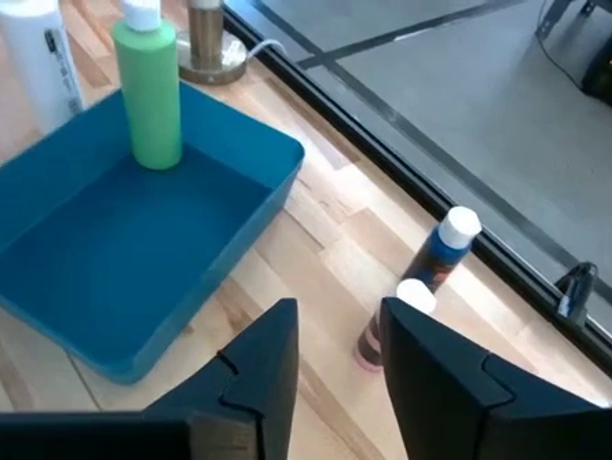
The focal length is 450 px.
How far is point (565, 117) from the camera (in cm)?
220.2
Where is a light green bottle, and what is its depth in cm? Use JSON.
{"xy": [145, 33], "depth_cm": 34.9}
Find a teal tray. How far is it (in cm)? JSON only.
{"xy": [98, 241], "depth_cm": 39.4}
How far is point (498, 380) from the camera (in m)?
0.07
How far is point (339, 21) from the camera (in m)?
2.36
